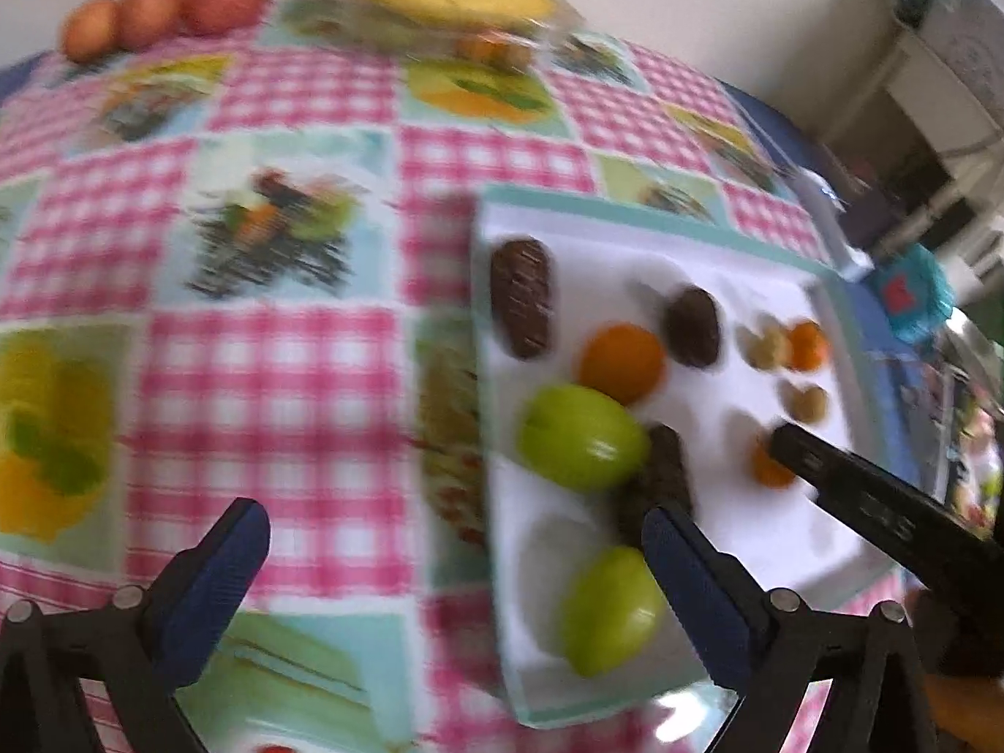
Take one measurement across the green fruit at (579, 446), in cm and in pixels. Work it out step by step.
Actual span: about 3.8 cm
Opposite edges: (561, 486), (603, 395)
Apparent span = sqrt((603 - 561)^2 + (486 - 395)^2) = 100 px
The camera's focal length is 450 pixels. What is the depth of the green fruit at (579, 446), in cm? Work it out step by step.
Depth = focal length * actual span / apparent span = 450 * 3.8 / 100 = 17.1 cm
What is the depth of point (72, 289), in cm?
17.5
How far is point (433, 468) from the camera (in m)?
0.181
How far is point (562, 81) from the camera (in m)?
0.315
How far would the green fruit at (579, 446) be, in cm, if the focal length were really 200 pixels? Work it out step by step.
Depth = focal length * actual span / apparent span = 200 * 3.8 / 100 = 7.6 cm
